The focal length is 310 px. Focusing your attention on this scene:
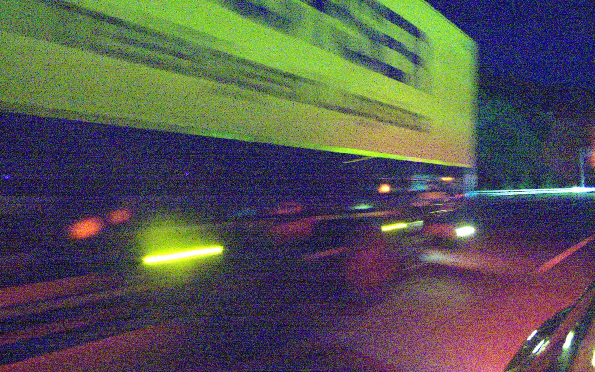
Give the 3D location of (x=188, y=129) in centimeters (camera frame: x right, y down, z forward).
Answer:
(-72, -35, 209)

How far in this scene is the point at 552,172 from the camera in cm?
5477

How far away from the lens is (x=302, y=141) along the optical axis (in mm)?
2693

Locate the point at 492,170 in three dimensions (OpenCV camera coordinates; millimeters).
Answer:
(26888, -1519, 41578)

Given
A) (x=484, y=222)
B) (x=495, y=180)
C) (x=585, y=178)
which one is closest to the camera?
(x=484, y=222)

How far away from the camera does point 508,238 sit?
848cm

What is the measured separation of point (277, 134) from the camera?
103 inches

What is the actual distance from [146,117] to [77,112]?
35 cm

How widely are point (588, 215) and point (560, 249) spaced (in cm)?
1083

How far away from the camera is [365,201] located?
368 centimetres

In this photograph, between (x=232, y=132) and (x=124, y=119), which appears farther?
(x=232, y=132)

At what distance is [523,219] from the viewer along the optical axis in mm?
13012

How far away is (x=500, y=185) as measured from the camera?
133ft

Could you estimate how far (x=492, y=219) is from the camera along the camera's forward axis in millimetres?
12845

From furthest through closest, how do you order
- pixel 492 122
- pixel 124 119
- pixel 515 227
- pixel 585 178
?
1. pixel 585 178
2. pixel 492 122
3. pixel 515 227
4. pixel 124 119

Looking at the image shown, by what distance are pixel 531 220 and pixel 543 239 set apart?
5129 millimetres

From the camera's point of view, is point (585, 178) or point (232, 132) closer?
point (232, 132)

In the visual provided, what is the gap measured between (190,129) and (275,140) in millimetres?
706

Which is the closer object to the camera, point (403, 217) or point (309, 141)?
point (309, 141)

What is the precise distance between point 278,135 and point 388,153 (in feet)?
5.36

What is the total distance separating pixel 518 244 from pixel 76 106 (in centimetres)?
917

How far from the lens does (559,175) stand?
55.5 metres

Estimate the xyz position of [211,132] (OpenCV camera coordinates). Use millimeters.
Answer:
(-583, -343, 2190)
